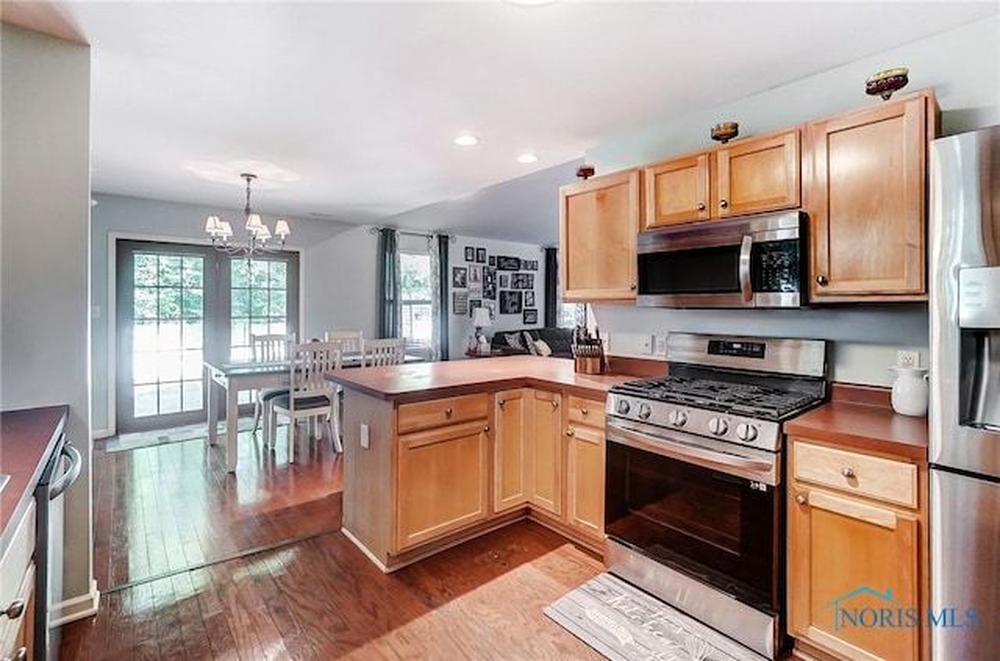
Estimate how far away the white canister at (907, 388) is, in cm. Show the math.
Endpoints: (909, 366), (909, 416)
True span ≈ 18.6 cm
Span in the image = 416 − 366 = 50 px
Focal length ≈ 480 px
Distance from the camera = focal length × true span / span in the image = 480 × 18.6 / 50 = 178.6 cm
